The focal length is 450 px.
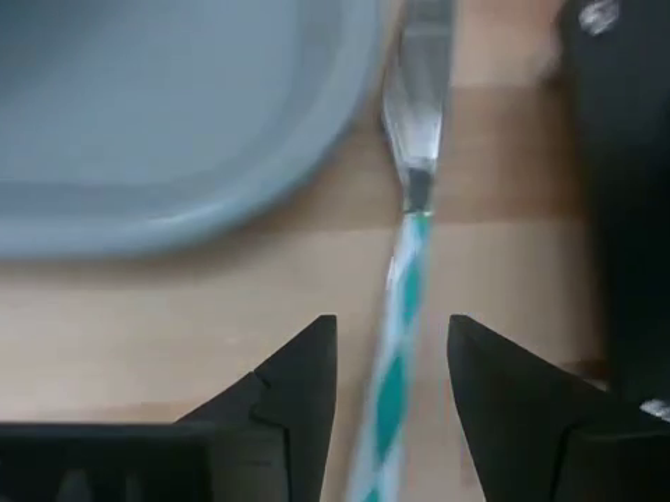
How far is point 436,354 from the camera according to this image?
13.3 cm

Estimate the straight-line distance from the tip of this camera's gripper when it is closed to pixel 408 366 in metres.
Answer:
0.02

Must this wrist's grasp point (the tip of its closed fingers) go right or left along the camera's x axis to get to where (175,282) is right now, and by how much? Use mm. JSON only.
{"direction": "left", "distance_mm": 60}

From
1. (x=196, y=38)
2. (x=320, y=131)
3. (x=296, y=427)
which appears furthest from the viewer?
(x=196, y=38)

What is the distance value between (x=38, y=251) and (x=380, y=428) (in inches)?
3.89

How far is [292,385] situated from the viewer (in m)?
0.07

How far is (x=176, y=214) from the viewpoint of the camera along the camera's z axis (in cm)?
11.5

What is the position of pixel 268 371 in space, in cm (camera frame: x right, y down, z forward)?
(-1.1, 2.0, 7.5)

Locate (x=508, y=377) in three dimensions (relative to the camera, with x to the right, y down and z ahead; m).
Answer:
(0.029, 0.021, 0.073)

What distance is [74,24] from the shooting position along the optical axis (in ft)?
0.44

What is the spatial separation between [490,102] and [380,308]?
0.241 ft

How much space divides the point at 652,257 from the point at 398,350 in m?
0.07

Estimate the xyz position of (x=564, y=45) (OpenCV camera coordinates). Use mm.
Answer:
(64, -57, 123)

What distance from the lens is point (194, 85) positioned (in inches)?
5.32

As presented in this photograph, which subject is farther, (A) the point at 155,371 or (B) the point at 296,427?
(A) the point at 155,371

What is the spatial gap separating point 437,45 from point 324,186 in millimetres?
54

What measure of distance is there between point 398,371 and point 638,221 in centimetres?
7.5

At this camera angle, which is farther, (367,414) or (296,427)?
(367,414)

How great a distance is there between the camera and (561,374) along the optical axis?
0.07 m

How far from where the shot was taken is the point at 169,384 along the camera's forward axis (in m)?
0.13

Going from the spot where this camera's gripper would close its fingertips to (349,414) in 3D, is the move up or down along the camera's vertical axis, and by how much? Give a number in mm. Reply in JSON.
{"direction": "down", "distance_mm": 28}

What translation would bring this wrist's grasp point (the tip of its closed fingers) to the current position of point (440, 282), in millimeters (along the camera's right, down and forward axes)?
(17, -10, 27)

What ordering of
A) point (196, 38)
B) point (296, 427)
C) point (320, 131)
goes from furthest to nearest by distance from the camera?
1. point (196, 38)
2. point (320, 131)
3. point (296, 427)

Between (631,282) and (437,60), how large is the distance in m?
0.08

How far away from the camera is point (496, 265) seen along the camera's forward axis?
0.448 feet

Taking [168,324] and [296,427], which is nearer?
[296,427]

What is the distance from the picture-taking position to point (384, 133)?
137 millimetres
